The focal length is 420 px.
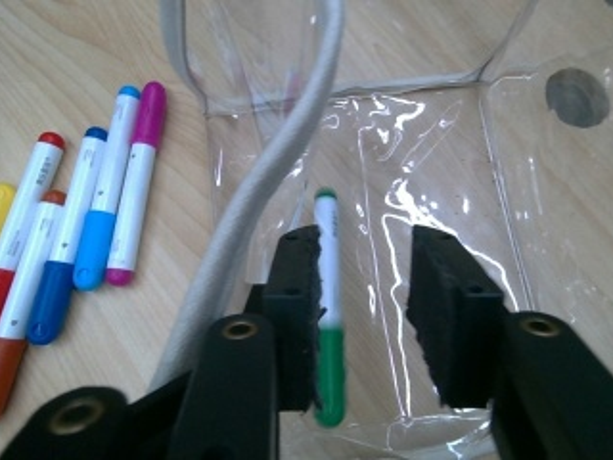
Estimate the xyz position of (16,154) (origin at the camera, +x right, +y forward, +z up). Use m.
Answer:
(-0.189, 0.281, 0.049)

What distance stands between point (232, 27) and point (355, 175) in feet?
0.47

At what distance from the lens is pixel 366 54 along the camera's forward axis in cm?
30.4

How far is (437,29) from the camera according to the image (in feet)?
1.02

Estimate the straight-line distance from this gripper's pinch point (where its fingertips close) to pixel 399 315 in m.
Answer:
0.16

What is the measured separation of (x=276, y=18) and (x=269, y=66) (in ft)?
0.14

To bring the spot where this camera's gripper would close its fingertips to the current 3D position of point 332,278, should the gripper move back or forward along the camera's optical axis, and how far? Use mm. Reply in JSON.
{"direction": "forward", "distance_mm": 137}

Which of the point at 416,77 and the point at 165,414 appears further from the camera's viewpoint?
the point at 416,77

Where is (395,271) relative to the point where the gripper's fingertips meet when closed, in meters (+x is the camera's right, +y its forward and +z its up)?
(0.042, 0.154, -0.018)

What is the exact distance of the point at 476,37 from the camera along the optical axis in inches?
12.22

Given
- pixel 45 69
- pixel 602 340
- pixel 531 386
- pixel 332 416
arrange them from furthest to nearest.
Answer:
pixel 45 69 → pixel 602 340 → pixel 332 416 → pixel 531 386

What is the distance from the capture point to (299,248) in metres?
0.10

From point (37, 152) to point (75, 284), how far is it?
0.09m

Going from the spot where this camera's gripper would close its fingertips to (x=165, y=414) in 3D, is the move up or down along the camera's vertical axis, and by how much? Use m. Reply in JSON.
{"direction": "down", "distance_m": 0.020}

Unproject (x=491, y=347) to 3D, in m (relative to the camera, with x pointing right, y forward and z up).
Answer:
(0.035, 0.075, -0.022)

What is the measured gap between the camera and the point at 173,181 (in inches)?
10.95

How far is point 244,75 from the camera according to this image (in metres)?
0.30

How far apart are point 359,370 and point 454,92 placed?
0.676ft

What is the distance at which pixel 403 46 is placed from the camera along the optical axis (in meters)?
0.31

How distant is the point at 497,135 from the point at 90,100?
0.28m

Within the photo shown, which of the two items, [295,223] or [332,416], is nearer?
[332,416]

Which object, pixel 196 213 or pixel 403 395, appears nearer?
pixel 403 395

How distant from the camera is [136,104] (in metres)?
0.28

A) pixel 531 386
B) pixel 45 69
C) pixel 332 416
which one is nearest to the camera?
pixel 531 386

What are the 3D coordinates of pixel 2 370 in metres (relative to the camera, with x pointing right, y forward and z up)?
(-0.165, 0.235, -0.077)

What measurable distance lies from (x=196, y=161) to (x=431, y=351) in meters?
0.23

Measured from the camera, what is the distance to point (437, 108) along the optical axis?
29.4cm
